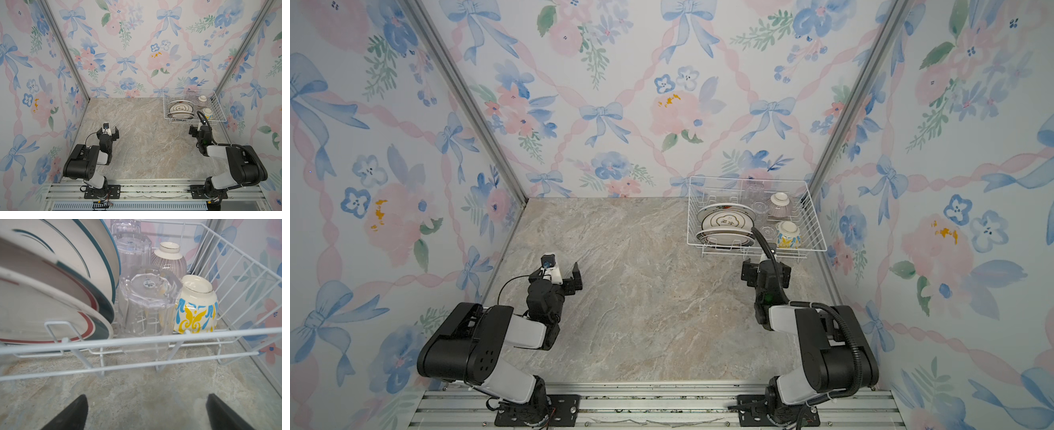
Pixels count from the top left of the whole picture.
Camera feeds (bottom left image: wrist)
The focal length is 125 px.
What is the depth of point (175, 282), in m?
0.133
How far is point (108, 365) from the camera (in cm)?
19.3
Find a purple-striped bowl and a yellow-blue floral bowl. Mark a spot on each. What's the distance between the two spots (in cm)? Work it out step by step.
Purple-striped bowl: pixel (168, 260), depth: about 28.9 cm
Yellow-blue floral bowl: pixel (197, 305), depth: about 19.0 cm
Gap across the image: about 11.9 cm
Depth gap = 28.9 - 19.0 = 9.9 cm
Total distance = sqrt(gap across the image^2 + depth gap^2) = sqrt(11.9^2 + 9.9^2) = 15.5 cm
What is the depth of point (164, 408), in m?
0.164
